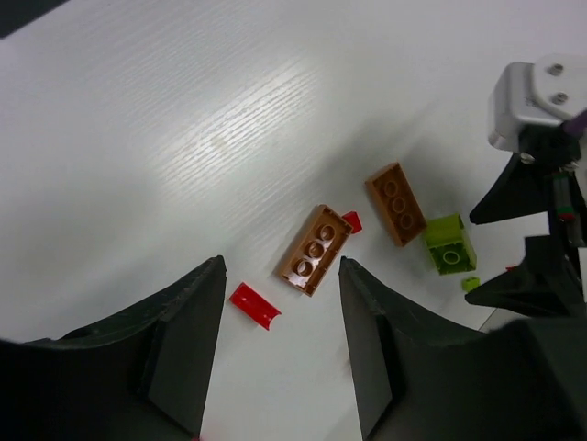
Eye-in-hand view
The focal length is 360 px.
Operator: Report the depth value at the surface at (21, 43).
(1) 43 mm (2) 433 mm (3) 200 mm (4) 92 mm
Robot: (3) 200 mm
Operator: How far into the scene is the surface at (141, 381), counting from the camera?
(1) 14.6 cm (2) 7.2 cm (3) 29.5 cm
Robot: (2) 7.2 cm
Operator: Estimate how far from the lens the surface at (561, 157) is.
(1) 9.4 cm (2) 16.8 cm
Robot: (2) 16.8 cm
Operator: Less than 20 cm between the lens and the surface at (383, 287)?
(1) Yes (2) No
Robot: (1) Yes
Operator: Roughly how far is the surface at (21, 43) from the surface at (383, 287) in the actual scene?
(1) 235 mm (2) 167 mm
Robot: (1) 235 mm
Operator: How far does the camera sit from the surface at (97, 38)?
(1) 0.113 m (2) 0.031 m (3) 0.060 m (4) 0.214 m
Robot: (4) 0.214 m
